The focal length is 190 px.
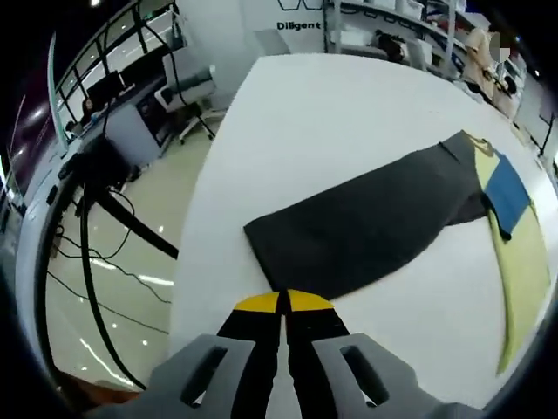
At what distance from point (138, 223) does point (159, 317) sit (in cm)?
83.7

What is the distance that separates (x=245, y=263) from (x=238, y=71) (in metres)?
2.19

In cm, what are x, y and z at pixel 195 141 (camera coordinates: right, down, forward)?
(-85.6, -66.1, 158.5)

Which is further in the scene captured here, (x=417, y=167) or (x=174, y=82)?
(x=174, y=82)

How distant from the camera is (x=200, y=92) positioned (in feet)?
4.15

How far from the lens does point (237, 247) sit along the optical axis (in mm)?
158

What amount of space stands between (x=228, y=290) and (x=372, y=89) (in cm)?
47.6

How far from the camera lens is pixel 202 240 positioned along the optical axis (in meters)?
0.16

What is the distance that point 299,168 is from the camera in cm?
20.2

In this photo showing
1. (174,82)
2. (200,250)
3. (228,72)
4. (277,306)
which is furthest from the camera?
(228,72)

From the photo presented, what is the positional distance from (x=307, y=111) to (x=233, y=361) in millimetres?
318

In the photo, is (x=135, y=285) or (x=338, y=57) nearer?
(x=338, y=57)

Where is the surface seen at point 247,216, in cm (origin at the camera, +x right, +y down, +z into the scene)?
(-3.4, 0.7, 17.4)

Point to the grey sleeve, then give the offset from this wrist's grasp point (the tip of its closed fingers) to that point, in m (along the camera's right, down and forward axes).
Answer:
(375, 223), offset (0.086, -0.037, 0.027)

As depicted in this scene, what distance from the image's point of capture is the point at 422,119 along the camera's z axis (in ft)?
0.84

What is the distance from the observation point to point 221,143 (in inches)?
9.71

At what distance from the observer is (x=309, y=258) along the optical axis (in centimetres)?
14.3

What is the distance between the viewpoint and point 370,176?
183mm
